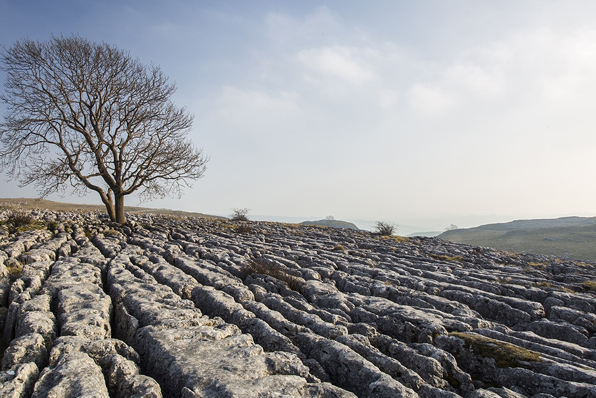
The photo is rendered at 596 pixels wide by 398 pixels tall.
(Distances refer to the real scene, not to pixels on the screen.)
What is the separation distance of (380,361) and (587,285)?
1067cm

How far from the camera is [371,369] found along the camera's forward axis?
594cm

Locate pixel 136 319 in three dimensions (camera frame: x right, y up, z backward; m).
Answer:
(-3.57, -2.68, -7.48)

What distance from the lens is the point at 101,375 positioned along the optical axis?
4.93m

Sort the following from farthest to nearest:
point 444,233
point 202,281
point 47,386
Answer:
point 444,233
point 202,281
point 47,386

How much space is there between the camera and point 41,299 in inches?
317

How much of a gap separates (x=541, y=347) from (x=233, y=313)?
6283 millimetres

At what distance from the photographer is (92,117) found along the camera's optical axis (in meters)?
26.3

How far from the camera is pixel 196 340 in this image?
6526 millimetres

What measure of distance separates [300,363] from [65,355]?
150 inches

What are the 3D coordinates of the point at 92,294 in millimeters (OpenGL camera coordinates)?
(-5383, -2510, -8761)

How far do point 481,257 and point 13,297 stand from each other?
21.3 meters

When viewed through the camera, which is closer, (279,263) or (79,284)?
(79,284)

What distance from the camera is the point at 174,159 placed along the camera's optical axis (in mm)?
27795

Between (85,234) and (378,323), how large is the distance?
65.0ft

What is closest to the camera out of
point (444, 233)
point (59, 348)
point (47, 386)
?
point (47, 386)

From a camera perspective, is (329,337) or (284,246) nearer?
(329,337)

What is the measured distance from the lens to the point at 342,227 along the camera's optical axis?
141 feet

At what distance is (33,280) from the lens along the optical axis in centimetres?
984

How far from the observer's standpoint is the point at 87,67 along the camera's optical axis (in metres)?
25.4

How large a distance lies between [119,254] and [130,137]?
49.7ft

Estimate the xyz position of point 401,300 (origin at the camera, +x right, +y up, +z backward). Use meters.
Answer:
(2.86, -2.90, -10.47)

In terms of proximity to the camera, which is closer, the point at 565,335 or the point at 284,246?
the point at 565,335
